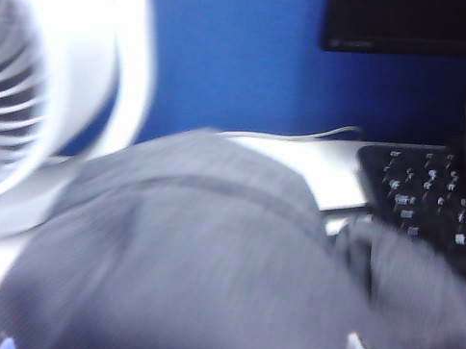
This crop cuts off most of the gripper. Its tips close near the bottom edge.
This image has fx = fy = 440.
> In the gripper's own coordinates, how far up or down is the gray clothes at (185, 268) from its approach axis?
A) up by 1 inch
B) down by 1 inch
B)
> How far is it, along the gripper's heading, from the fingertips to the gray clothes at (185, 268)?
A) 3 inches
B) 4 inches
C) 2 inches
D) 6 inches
C)
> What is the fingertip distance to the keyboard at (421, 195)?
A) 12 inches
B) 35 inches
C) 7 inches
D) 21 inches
A)
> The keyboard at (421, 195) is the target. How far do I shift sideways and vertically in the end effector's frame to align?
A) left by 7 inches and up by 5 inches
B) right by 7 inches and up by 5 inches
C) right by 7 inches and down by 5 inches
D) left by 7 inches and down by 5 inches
C)
